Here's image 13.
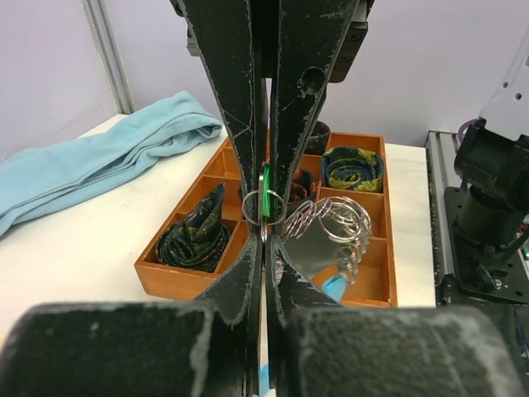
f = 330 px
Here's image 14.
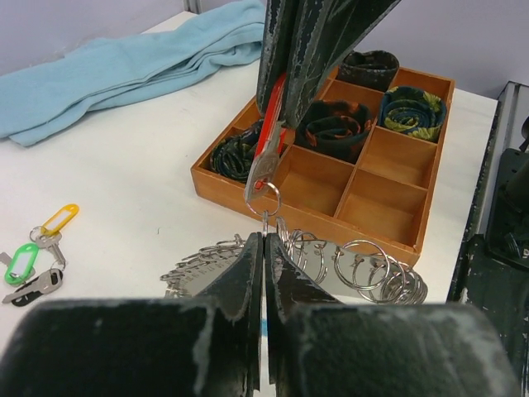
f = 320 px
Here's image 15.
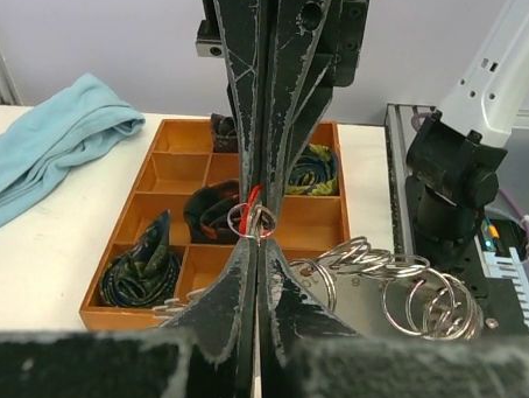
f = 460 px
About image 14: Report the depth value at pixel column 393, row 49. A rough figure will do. 25 inches.
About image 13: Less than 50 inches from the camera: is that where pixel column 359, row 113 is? Yes.
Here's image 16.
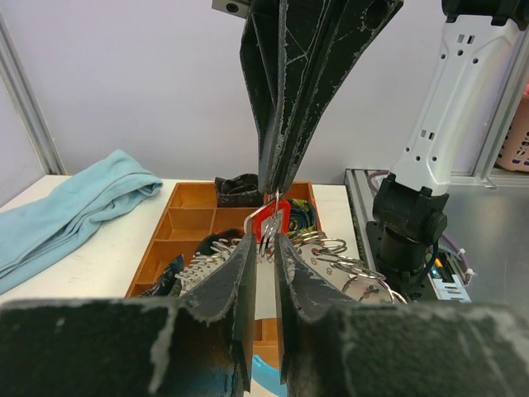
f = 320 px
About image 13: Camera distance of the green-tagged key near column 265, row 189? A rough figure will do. 5 inches.
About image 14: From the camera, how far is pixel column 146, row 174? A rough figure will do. 17 inches.
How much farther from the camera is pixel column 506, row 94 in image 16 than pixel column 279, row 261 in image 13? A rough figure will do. 20 inches.
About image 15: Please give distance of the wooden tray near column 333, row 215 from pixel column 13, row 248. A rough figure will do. 15 inches.
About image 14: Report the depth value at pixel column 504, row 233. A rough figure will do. 14 inches.
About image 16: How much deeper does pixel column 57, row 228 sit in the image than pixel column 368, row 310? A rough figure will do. 20 inches.
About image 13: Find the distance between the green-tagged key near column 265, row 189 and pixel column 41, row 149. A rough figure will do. 22 inches.
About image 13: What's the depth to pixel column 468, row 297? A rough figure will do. 13 inches.
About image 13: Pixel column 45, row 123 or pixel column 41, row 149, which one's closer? Pixel column 41, row 149.
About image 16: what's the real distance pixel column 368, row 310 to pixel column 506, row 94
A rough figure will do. 31 inches.
